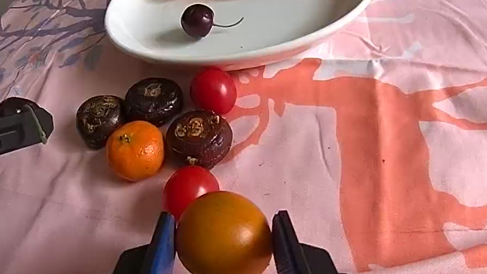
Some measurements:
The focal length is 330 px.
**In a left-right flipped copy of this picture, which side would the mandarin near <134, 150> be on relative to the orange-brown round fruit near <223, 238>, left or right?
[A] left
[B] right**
B

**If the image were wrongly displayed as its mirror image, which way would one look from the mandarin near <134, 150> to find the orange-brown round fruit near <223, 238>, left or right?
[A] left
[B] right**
A

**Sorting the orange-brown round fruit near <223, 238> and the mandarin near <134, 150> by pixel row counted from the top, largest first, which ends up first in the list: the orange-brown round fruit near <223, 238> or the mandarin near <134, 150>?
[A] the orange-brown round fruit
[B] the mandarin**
A

